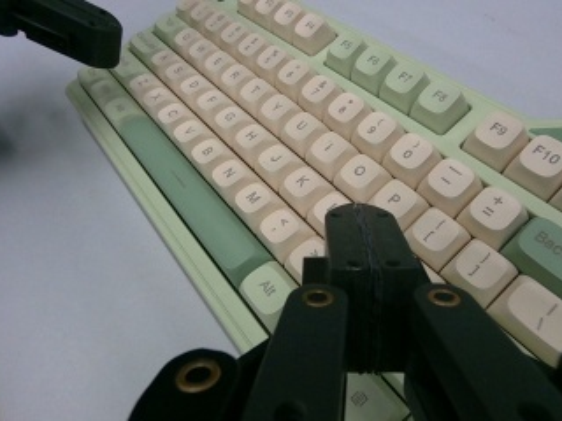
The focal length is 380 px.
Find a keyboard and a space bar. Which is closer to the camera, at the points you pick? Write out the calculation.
Keyboard: at (264, 120), depth ≈ 18.1 cm
Space bar: at (230, 244), depth ≈ 14.8 cm
Compare the depths: 14.8 < 18.1
Answer: space bar
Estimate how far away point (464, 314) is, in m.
0.063
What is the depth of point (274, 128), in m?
0.178
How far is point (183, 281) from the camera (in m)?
0.174
